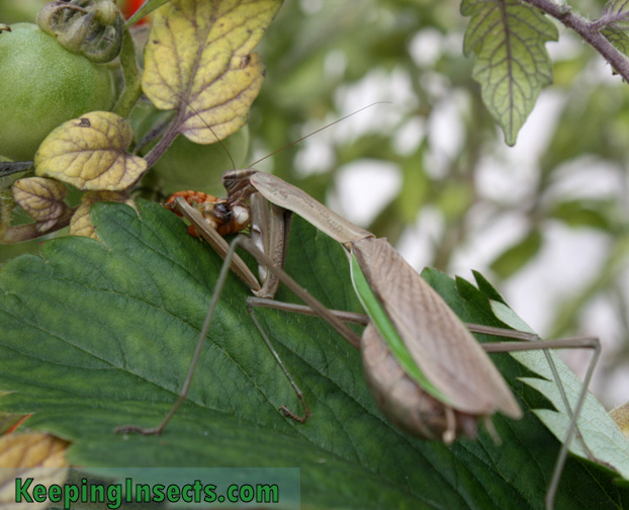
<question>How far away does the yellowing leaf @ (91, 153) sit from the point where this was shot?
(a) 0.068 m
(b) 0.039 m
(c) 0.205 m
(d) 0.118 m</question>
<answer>(c)</answer>
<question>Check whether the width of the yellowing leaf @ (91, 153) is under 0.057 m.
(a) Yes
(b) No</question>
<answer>(a)</answer>
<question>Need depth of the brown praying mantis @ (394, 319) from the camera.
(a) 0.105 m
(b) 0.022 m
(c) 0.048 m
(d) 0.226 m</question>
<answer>(d)</answer>
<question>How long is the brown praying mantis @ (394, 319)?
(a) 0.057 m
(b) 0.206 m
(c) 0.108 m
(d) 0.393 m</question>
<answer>(c)</answer>
